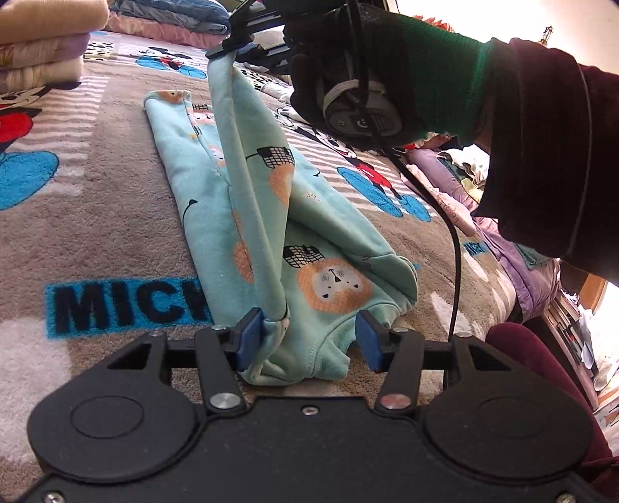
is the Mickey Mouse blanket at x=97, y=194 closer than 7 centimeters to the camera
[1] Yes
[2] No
2
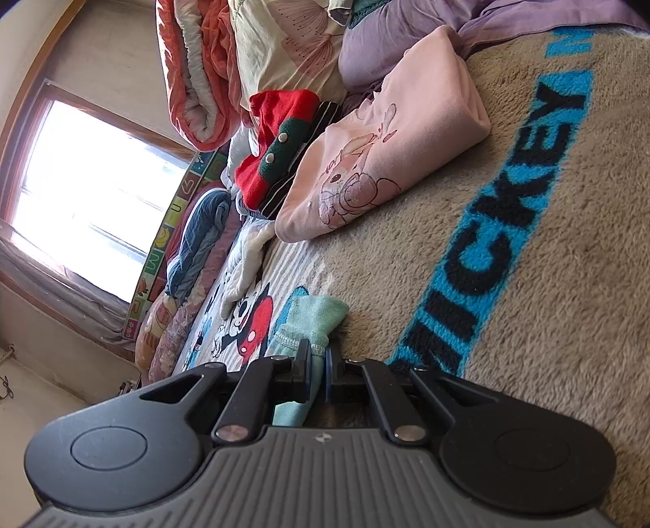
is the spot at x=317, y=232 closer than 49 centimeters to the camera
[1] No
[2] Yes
2
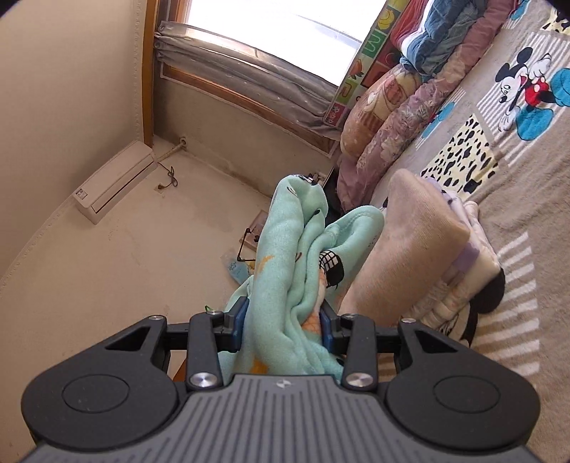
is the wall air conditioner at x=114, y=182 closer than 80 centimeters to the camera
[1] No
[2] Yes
1
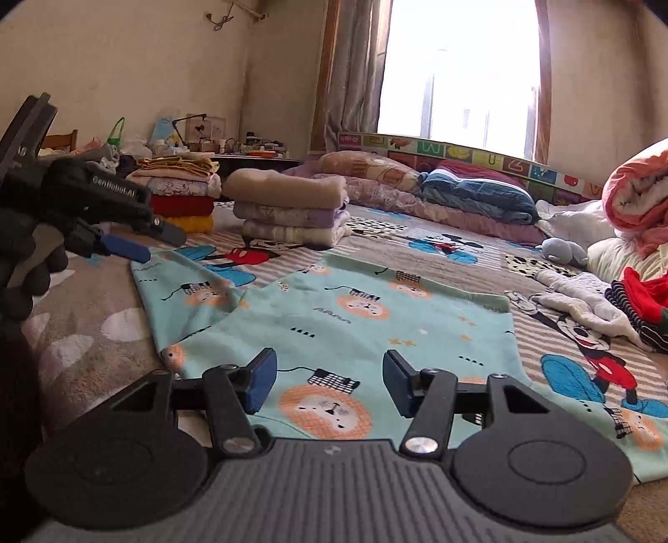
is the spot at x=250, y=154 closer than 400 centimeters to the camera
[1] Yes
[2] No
1
